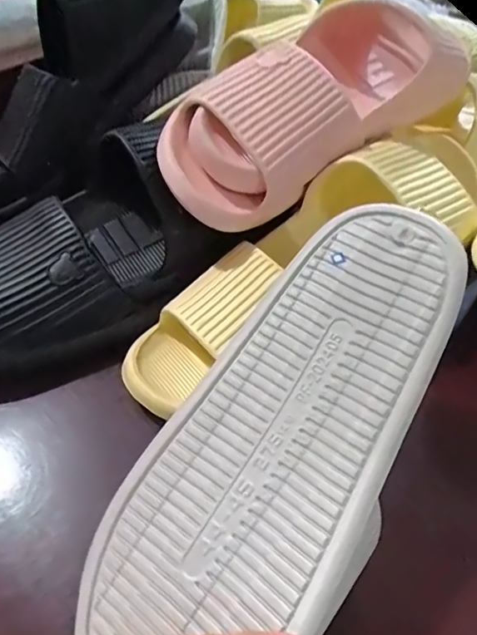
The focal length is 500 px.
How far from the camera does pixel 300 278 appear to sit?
0.273m

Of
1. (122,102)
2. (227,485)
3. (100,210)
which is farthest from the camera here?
(122,102)

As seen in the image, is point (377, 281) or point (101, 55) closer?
point (377, 281)

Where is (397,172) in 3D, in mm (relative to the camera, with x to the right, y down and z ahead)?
(106, -96, 336)

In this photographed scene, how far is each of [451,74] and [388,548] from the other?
0.334 m

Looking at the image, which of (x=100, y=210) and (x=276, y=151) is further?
(x=100, y=210)

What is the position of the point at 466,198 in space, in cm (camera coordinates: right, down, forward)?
(16.4, -8.6, 36.1)

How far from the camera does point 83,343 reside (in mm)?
350

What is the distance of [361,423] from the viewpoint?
24.0 cm

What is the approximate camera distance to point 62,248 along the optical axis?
0.345 m

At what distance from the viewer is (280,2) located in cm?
58.3

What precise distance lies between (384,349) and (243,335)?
0.245 ft

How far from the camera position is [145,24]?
0.426 metres

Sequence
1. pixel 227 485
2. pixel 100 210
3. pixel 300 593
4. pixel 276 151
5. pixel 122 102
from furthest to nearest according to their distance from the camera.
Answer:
pixel 122 102, pixel 100 210, pixel 276 151, pixel 227 485, pixel 300 593

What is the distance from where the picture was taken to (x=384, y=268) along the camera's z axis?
0.261m

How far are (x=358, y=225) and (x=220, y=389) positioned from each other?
0.381 ft

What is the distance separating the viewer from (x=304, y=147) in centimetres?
33.4

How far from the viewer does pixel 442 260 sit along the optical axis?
25.4 centimetres

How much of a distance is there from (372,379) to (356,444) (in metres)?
0.032

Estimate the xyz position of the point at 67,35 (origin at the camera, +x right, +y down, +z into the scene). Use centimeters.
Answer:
(-13.0, -21.4, 38.7)

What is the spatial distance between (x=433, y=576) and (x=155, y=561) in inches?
5.84

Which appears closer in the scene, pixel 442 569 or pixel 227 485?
pixel 227 485

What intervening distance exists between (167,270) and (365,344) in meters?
0.157
